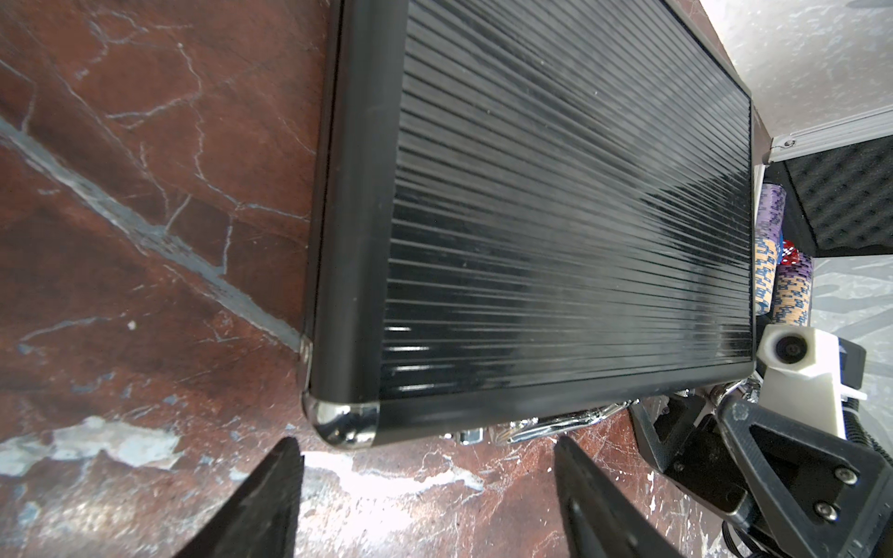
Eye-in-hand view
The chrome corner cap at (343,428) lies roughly 3 cm from the fingertips.
